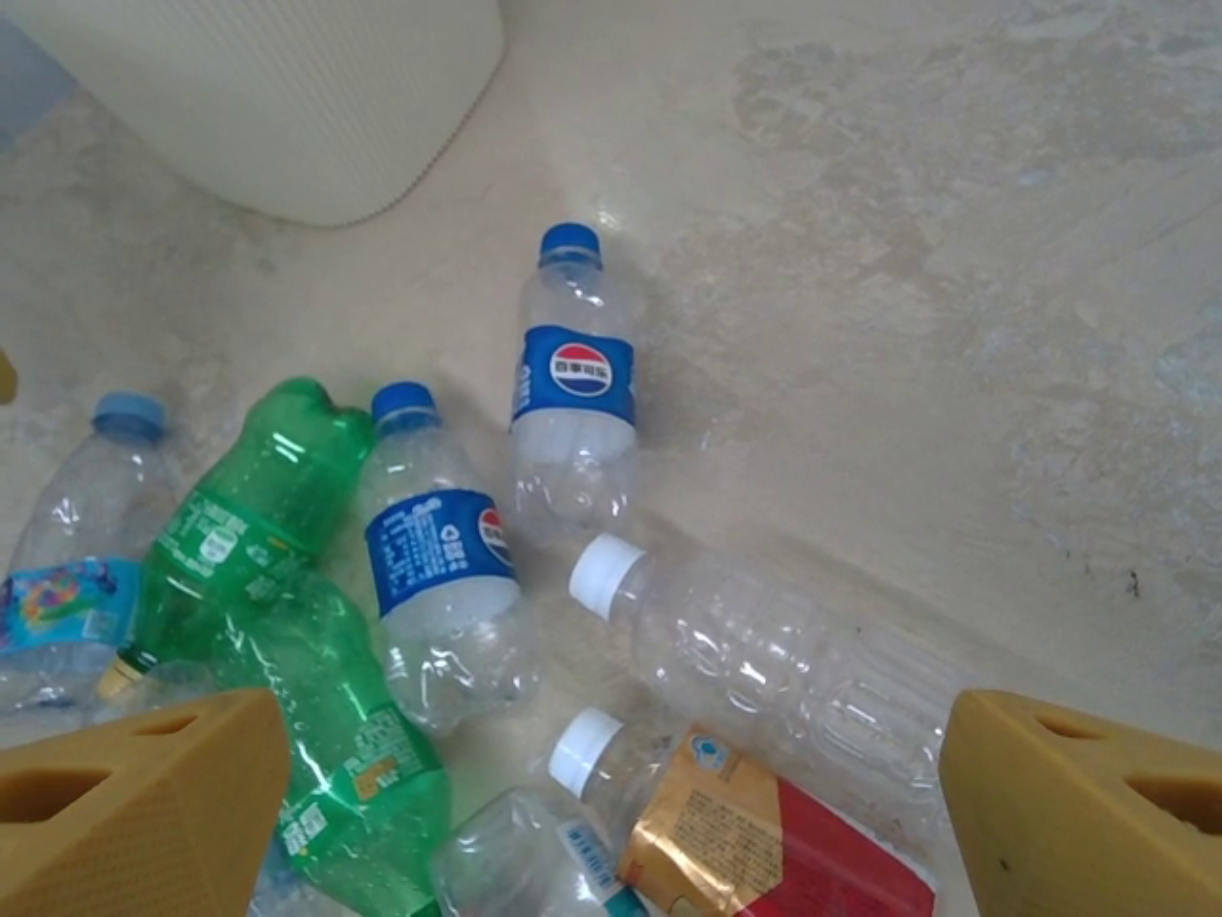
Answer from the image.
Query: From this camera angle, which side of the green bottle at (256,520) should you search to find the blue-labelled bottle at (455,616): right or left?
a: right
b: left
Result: a
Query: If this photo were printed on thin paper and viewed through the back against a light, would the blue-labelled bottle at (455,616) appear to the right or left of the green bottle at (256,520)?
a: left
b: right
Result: a
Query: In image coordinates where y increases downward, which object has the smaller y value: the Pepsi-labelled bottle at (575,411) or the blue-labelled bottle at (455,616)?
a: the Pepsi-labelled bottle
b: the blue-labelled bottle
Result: a
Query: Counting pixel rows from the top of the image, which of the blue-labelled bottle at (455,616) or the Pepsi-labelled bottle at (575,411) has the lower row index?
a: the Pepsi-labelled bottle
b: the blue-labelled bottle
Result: a
